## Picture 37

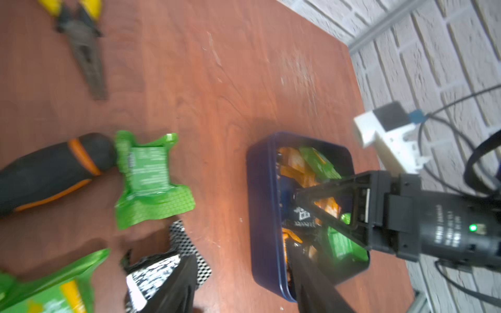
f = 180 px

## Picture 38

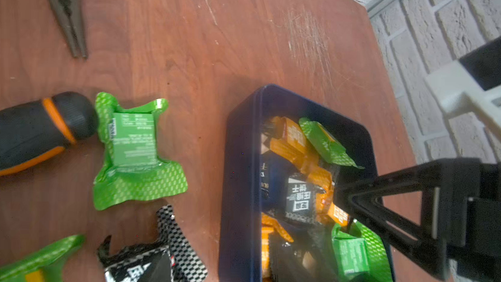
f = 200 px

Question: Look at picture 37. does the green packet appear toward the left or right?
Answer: left

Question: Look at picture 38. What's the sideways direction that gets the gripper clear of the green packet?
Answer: right

